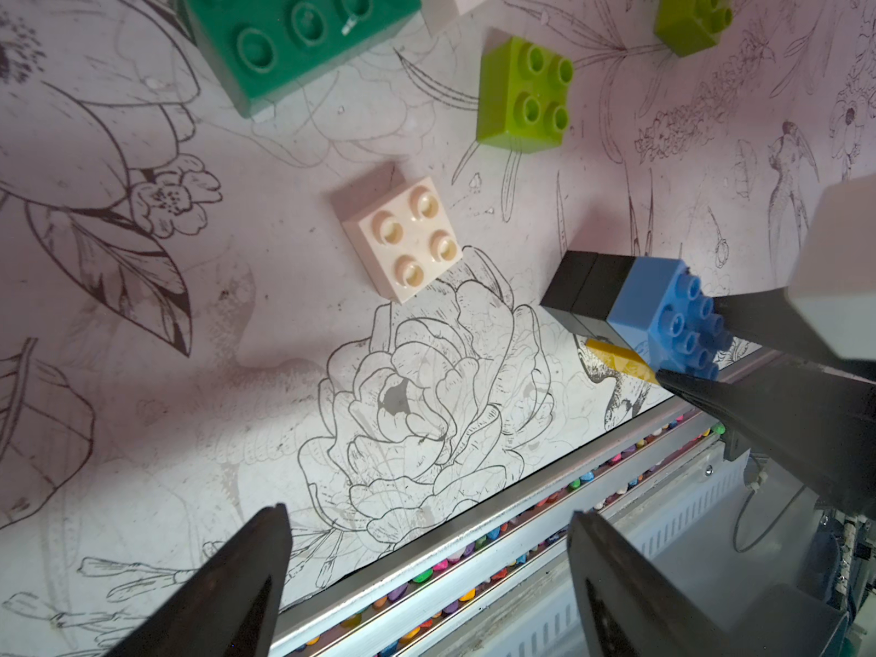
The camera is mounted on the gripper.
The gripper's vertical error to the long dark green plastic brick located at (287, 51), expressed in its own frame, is 10.4 cm up.
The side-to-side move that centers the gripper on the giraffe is 8.9 cm to the right.
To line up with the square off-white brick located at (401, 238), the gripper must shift left.
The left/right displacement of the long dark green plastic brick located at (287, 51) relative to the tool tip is 4.0 cm to the left.
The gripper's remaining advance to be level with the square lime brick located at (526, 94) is 10.0 cm.
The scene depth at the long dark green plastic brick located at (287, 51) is 10.0 cm.
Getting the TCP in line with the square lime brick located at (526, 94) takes 3.6 cm to the right and 9.7 cm up.
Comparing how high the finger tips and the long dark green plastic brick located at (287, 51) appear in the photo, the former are lower.
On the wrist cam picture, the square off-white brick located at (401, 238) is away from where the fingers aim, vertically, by 5.6 cm up.
